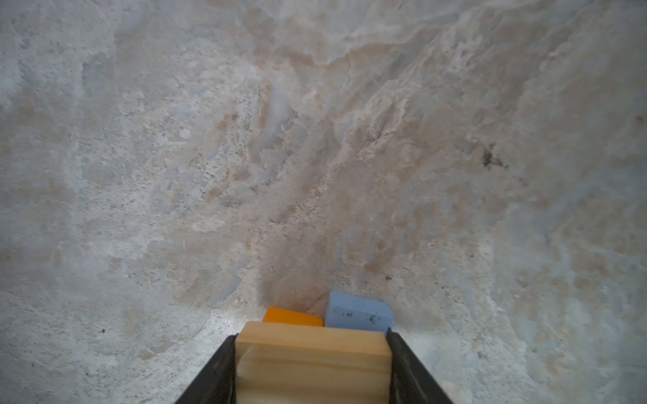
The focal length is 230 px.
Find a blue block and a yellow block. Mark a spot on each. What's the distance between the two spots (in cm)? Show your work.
Blue block: at (359, 313), depth ~ 10.1 cm
Yellow block: at (292, 316), depth ~ 11.2 cm
Difference in the image plane ~ 3.1 cm
Depth difference = 11.2 - 10.1 = 1.1 cm
Total distance = sqrt(difference in the image plane**2 + depth difference**2) = sqrt(3.1**2 + 1.1**2) = 3.3 cm
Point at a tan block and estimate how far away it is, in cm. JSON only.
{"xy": [312, 360], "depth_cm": 7.2}
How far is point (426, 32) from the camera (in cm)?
10.5
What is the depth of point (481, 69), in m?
0.104
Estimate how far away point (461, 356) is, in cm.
11.5
